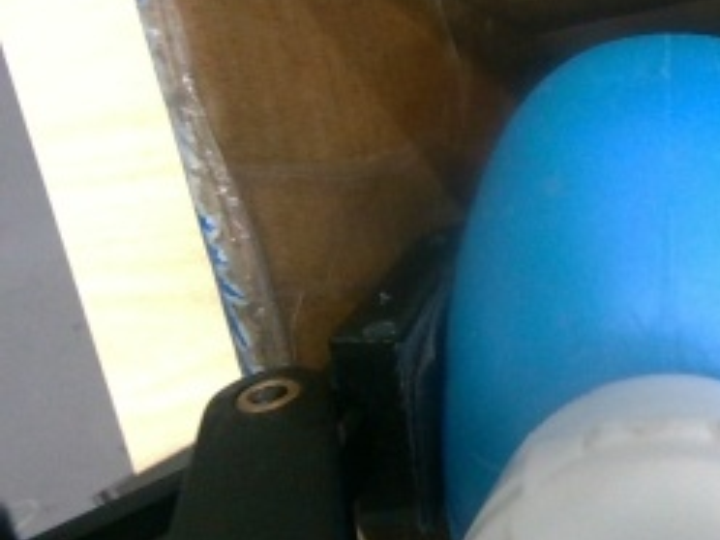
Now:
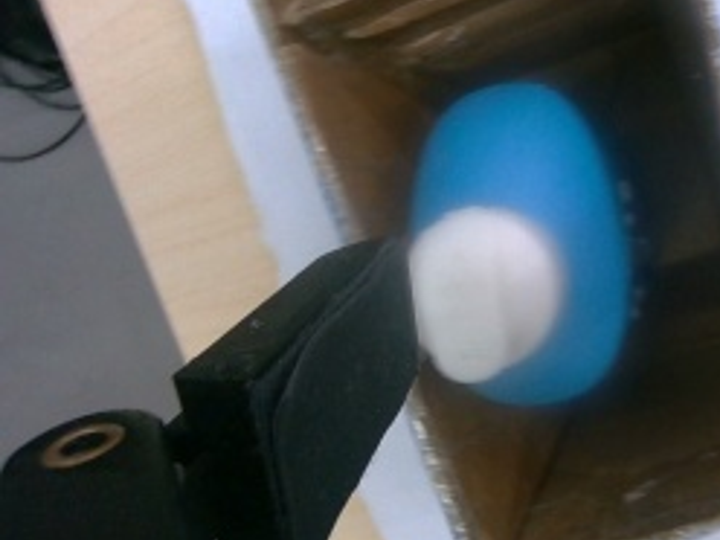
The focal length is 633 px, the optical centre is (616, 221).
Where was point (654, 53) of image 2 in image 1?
out of view
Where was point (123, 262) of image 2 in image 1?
hidden
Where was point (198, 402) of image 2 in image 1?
on the gripper
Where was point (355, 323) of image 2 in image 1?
on the gripper
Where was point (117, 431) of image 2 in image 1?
on the gripper
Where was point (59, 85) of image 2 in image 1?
out of view
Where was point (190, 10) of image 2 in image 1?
out of view
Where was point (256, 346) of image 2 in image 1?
on the gripper
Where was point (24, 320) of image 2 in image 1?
out of view
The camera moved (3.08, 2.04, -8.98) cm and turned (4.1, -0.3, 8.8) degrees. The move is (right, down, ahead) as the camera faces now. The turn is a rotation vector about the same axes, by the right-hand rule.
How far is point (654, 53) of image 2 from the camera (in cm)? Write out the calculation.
Match in image 1: out of view, so can't triangulate
Depth by eye ≈ 30.7 cm
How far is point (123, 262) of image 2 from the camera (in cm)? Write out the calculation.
Match in image 1: hidden, so can't triangulate
Depth by eye ≈ 104.5 cm
